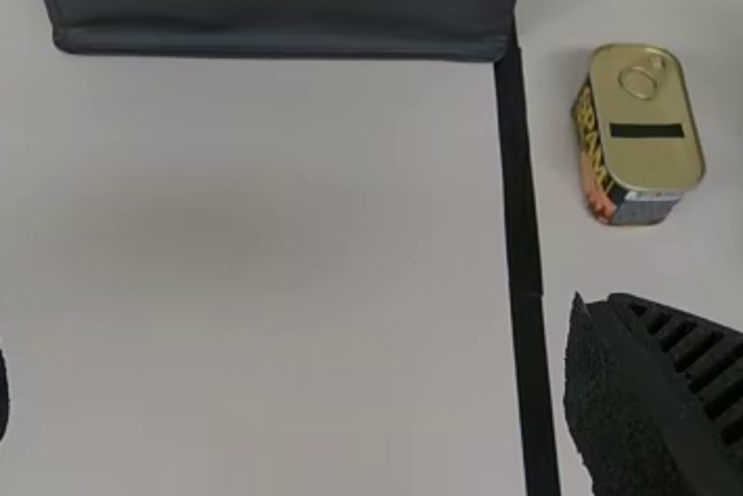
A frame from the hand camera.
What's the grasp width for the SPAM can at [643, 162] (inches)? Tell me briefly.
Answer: The estimated width of the SPAM can at [643, 162] is 2.5 inches.
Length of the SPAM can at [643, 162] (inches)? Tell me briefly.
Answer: The actual length of the SPAM can at [643, 162] is close to 4.2 inches.
